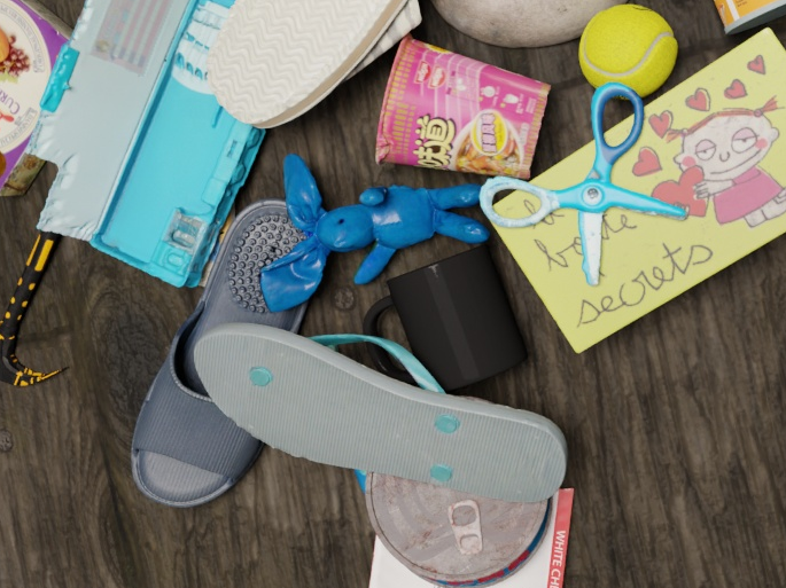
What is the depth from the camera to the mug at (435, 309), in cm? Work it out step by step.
Edges: (365, 333), (502, 281)
Actual span parallel to the image plane ≈ 10.8 cm
Span in pixels = √((502 - 365)² + (333 - 281)²) = 147 px
Focal length ≈ 1050 px
Distance = focal length · actual span / span in pixels = 1050 · 10.8 / 147 = 77.1 cm
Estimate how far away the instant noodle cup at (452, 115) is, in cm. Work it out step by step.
Edges: (382, 100), (538, 138)
Actual span parallel to the image plane ≈ 11.5 cm
Span in pixels = √((538 - 382)² + (138 - 100)²) = 161 px
Distance = focal length · actual span / span in pixels = 1050 · 11.5 / 161 = 75.0 cm
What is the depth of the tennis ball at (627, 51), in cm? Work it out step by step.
Edges: (578, 51), (678, 51)
Actual span parallel to the image plane ≈ 6.9 cm
Span in pixels = 678 - 578 = 100 px
Distance = focal length · actual span / span in pixels = 1050 · 6.9 / 100 = 72.5 cm
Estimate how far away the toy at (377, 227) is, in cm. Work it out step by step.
Edges: (268, 308), (479, 186)
Actual span parallel to the image plane ≈ 17.8 cm
Span in pixels = √((479 - 268)² + (308 - 186)²) = 244 px
Distance = focal length · actual span / span in pixels = 1050 · 17.8 / 244 = 76.6 cm
